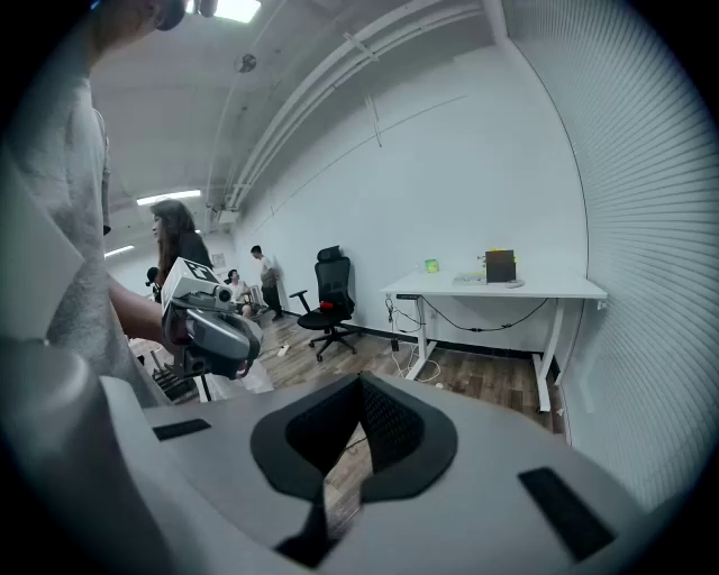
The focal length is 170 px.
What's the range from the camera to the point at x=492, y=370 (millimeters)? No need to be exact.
Approx. 1049mm
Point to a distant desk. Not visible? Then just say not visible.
x=495, y=289
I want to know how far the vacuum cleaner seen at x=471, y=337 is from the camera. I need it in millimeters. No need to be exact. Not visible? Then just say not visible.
not visible
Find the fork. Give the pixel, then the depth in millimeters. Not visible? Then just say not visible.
not visible
